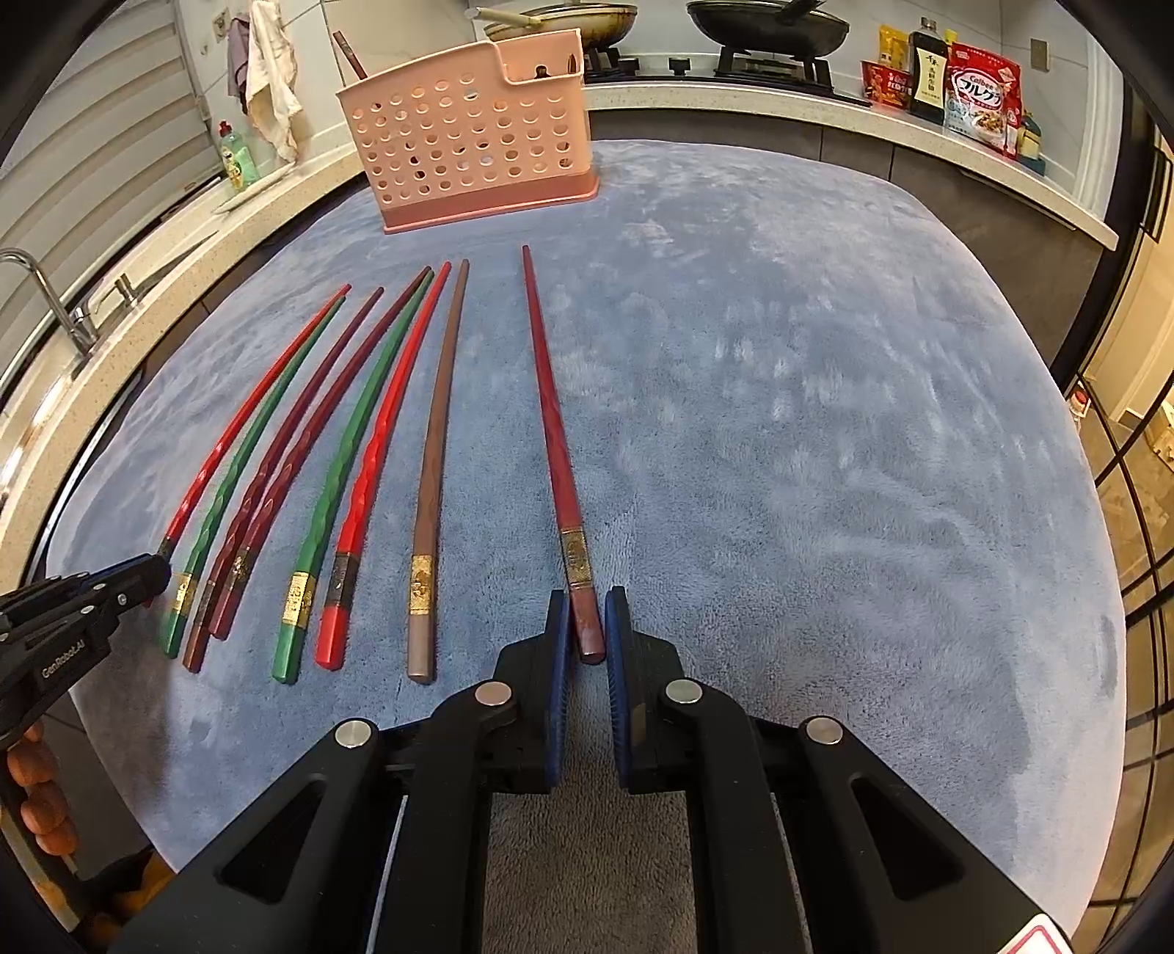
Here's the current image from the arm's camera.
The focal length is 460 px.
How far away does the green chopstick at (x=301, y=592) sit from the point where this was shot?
Looks like 13.1 centimeters.
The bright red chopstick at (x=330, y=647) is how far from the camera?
Approximately 12.0 centimeters.
